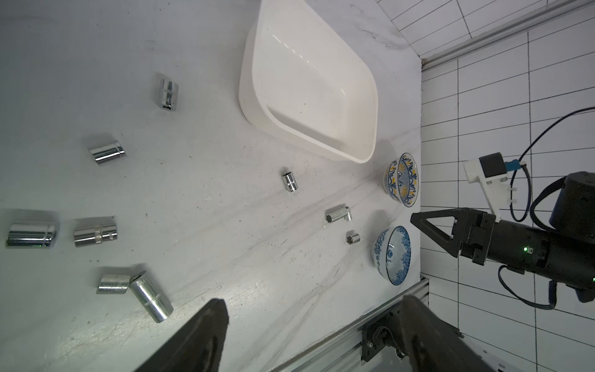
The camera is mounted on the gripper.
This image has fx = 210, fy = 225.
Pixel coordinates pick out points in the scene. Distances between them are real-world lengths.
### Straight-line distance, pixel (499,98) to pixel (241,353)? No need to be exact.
about 846mm

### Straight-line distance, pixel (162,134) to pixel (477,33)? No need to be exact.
about 864mm

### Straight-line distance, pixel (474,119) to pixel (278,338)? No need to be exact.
about 760mm

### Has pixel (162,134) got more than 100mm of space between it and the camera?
yes

